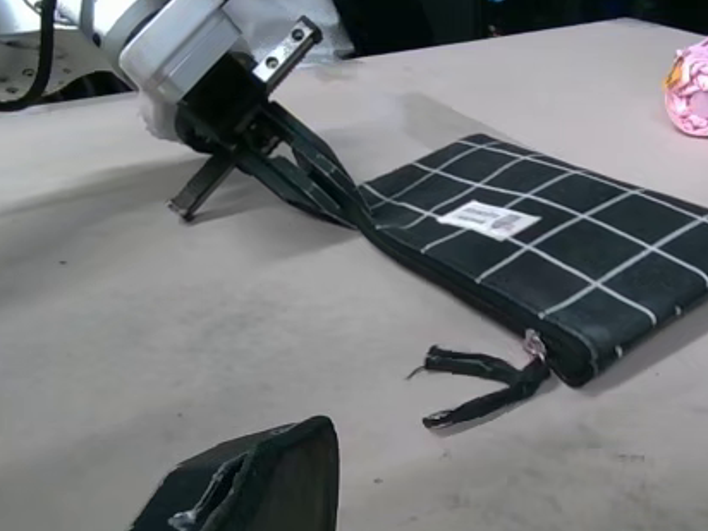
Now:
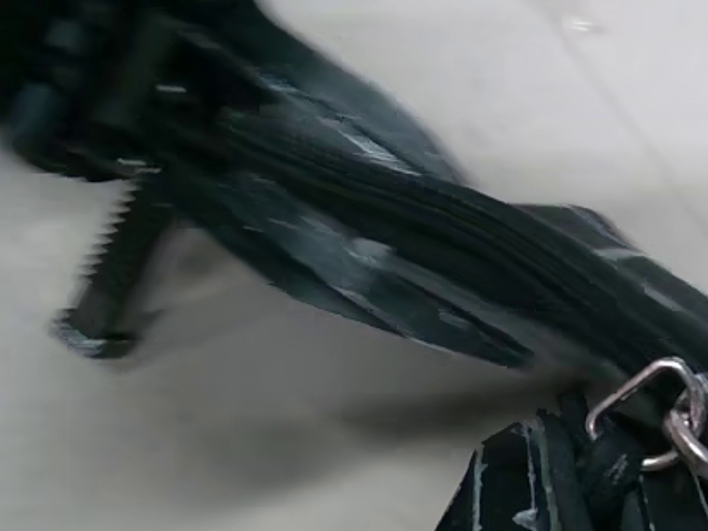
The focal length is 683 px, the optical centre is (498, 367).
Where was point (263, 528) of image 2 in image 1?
[457, 376]
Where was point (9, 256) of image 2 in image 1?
[286, 307]
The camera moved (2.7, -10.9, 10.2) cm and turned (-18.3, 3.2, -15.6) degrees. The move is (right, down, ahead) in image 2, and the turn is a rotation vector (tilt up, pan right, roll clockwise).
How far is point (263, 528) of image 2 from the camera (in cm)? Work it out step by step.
In image 1: (457, 376)
Lens distortion: small
Without the rotation = (457, 376) rotated by (18.3, -3.2, 15.6) degrees = (446, 136)
Shift in y = 136 - 528 = -392 px
Pixels from centre = 136 - 367 = -231 px
Depth = (focal length * move down - pixels from centre * move ahead) / shift = (683 * (-10.9) - (-231) * 10.2) / (-392) = (-7444.7 - (-2356.2)) / (-392) = -5088.5 / (-392) = 13.0 cm
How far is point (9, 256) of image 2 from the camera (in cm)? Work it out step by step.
In image 1: (286, 307)
Lens distortion: too large to triangulate
Depth: about 14.7 cm
